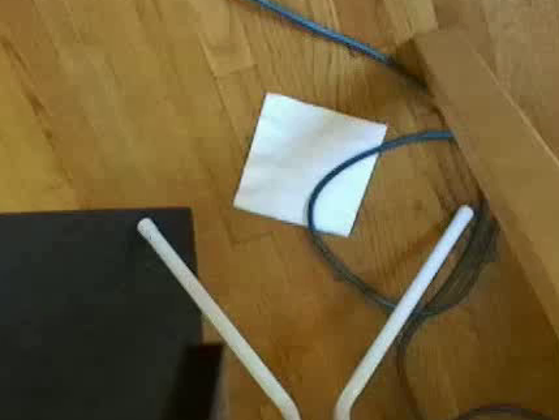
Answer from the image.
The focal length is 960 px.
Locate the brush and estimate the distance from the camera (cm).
I don't see a brush.

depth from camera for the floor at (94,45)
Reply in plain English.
The distance between the lens and the floor at (94,45) is 120 cm.

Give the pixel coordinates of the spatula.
No spatula in view, so I can't say.

